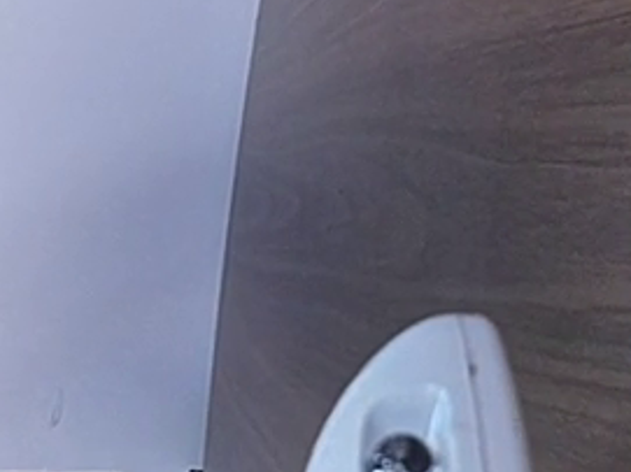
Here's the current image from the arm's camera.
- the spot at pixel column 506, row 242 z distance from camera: 221 mm
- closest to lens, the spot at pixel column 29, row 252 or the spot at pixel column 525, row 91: the spot at pixel column 525, row 91
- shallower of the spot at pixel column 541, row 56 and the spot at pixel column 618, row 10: the spot at pixel column 618, row 10
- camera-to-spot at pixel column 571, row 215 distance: 191 mm
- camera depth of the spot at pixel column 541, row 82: 210 mm
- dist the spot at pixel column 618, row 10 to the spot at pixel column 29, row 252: 633 mm
